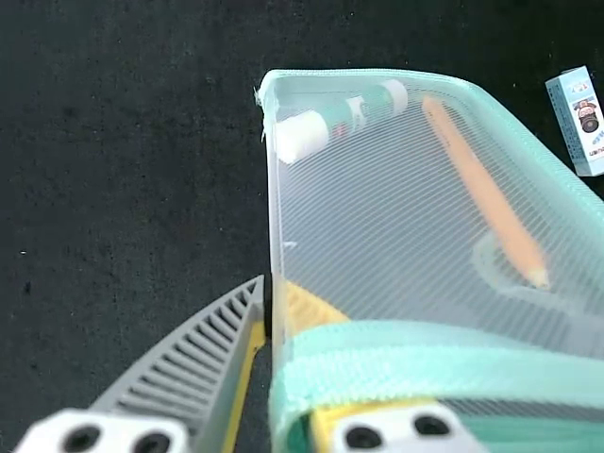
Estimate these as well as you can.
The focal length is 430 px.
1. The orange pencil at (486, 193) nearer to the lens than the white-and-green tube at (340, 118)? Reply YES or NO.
YES
